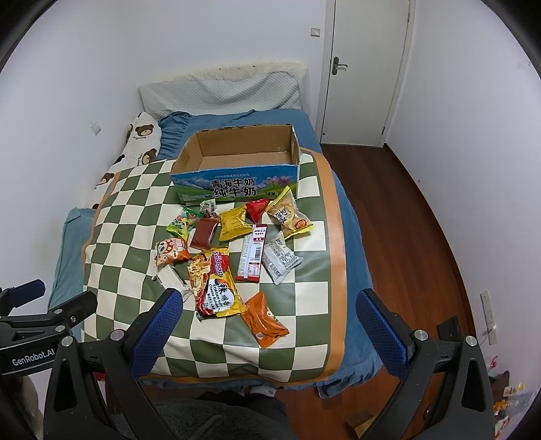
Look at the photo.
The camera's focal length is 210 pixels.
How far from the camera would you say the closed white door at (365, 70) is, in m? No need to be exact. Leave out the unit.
1.34
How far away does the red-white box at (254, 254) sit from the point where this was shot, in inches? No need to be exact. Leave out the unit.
18
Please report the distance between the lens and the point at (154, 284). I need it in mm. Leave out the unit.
474
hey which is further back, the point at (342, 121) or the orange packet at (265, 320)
point at (342, 121)
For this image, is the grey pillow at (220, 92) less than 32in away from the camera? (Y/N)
N
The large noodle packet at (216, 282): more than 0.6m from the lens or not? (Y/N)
N
